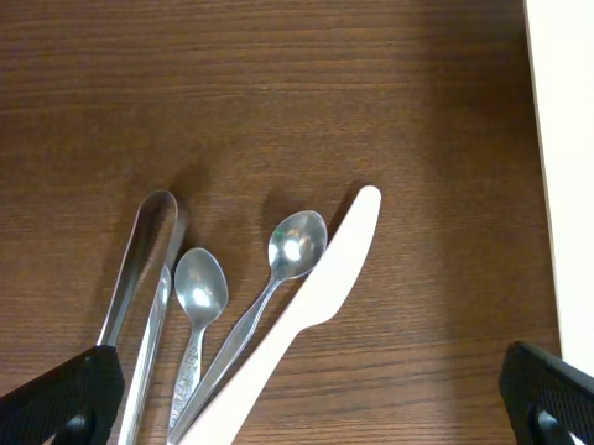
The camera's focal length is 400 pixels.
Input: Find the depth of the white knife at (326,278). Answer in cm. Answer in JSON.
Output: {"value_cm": 20.8}
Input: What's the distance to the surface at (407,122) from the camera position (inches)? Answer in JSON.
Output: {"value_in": 8.4}
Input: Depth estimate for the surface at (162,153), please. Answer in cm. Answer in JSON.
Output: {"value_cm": 22.2}
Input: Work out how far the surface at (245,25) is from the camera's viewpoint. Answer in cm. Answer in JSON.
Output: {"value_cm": 22.5}
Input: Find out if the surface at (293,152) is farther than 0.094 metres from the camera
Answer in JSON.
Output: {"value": true}
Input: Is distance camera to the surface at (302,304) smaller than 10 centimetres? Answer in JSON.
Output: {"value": false}
